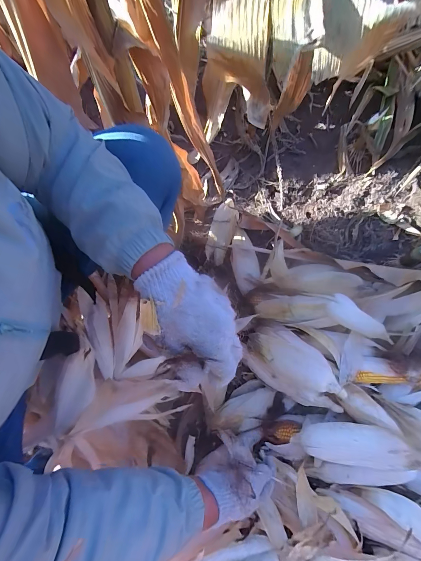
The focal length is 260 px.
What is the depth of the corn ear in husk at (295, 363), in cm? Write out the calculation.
Edges: (246, 342), (343, 411)
Actual size ≈ 27.0 cm
Size in pixels = sqrt((343 - 246)^2 + (411 - 342)^2) = 119 px
Distance from the camera = focal length * actual size / size in pixels = 260 * 27.0 / 119 = 59.0 cm
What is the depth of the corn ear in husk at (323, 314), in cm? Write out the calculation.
Edges: (254, 307), (387, 332)
Actual size ≈ 30.9 cm
Size in pixels = sqrt((387 - 254)^2 + (332 - 307)^2) = 135 px
Distance from the camera = focal length * actual size / size in pixels = 260 * 30.9 / 135 = 59.5 cm
